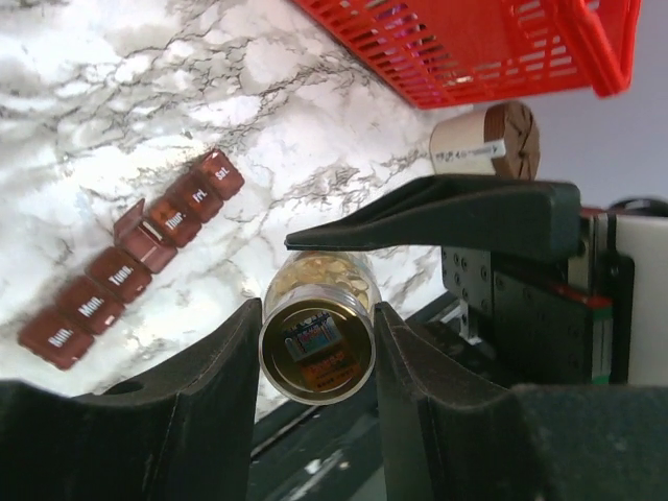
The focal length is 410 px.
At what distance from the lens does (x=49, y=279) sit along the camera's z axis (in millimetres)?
284

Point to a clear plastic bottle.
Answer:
(316, 349)

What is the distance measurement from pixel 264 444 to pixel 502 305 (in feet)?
1.084

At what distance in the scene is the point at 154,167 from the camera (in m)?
0.331

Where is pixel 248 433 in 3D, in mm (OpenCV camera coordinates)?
(-22, 45, 103)

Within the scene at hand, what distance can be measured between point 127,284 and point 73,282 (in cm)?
3.4

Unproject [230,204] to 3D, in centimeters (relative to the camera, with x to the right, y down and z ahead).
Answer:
(-9.9, -4.7, 37.7)

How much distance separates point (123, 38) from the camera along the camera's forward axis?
0.314 meters

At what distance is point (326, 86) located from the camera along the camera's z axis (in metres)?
0.454

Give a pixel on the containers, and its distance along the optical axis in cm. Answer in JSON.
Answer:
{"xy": [126, 273], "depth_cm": 29.7}

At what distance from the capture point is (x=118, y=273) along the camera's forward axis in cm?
29.3

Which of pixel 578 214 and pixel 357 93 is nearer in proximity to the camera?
pixel 578 214

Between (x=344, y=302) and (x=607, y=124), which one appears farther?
(x=607, y=124)

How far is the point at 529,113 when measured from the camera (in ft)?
1.791

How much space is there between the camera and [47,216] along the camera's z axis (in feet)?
0.928

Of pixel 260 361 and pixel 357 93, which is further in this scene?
pixel 357 93

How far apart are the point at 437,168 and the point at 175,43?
1.231 feet

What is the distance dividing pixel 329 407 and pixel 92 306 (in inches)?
11.02

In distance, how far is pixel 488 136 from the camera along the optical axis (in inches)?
20.36
